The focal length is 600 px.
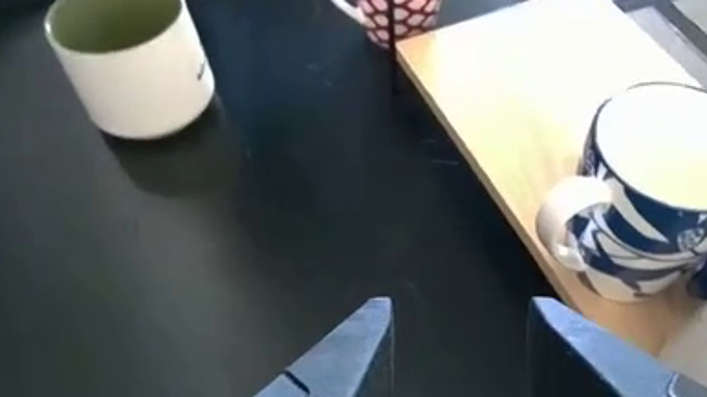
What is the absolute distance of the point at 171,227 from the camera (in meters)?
0.44

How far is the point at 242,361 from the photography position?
1.233ft

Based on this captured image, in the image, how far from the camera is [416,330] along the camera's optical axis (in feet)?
1.25

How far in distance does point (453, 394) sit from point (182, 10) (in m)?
0.33

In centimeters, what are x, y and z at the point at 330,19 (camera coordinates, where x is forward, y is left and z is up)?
(58.5, 2.0, 17.0)

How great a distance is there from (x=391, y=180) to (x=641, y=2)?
177.8cm

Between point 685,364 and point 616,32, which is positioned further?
point 616,32

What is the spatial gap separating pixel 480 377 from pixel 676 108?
0.19 m

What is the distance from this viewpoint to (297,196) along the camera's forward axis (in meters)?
0.45

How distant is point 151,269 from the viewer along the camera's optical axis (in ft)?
1.39

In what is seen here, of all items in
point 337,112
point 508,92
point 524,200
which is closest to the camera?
point 524,200

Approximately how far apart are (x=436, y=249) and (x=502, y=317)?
0.07 meters

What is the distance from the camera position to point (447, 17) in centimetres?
57.7

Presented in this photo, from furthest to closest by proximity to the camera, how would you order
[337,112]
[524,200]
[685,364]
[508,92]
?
1. [337,112]
2. [508,92]
3. [524,200]
4. [685,364]

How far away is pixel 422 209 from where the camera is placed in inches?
17.29

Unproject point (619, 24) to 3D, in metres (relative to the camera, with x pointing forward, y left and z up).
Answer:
(0.495, -0.227, 0.148)

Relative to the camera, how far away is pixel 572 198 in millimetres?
266

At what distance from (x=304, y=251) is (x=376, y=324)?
33.2 cm

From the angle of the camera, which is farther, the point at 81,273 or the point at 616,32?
the point at 616,32

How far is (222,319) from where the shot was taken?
0.40m

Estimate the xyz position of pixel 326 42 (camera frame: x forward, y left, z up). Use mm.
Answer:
(564, 23, 142)

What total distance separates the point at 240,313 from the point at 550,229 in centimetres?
21.4

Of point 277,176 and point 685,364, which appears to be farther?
point 277,176
